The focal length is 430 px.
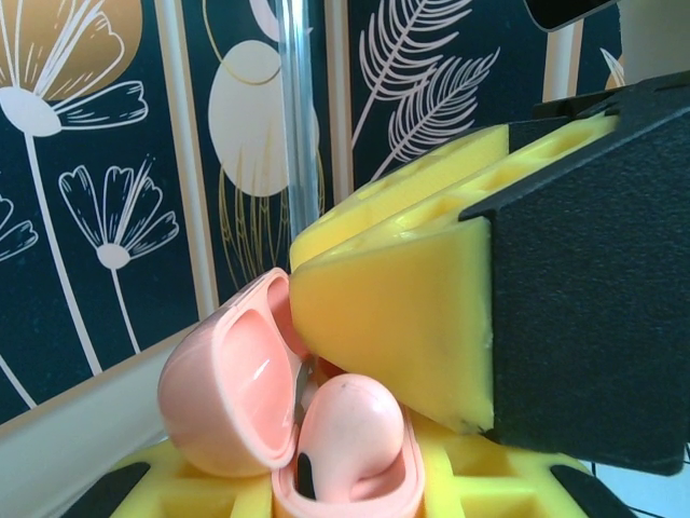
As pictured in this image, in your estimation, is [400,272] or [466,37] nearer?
[400,272]

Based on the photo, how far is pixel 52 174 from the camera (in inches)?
17.34

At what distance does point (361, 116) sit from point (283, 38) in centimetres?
19.2

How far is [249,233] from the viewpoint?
72.5cm

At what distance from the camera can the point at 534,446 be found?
0.206ft

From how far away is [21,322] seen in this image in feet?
1.406

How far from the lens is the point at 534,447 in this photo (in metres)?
0.063

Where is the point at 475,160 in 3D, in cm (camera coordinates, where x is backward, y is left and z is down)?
(-10.8, -3.4, -2.6)

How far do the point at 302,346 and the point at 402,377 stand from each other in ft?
0.083

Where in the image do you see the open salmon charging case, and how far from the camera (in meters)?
(221, 394), 0.055 meters

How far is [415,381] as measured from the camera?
0.219ft

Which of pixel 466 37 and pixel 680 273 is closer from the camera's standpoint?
pixel 680 273

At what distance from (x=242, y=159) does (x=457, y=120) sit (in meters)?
0.349

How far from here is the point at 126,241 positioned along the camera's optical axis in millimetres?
524

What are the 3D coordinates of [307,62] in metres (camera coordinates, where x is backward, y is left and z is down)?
(-0.753, 0.062, -0.353)

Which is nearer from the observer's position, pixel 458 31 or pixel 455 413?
pixel 455 413

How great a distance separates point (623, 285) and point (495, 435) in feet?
0.092

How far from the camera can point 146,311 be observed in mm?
558
